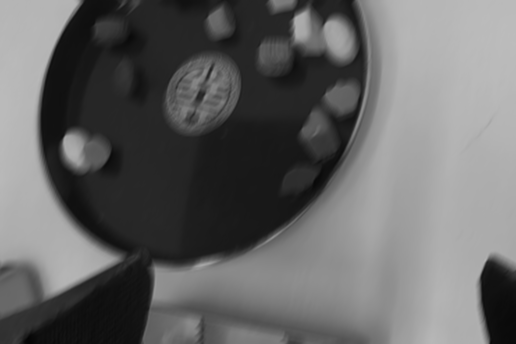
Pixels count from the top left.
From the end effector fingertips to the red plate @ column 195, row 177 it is 0.32 meters.
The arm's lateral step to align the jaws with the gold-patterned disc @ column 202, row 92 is 0.10 meters to the left.
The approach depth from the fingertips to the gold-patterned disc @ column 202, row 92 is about 0.29 meters.
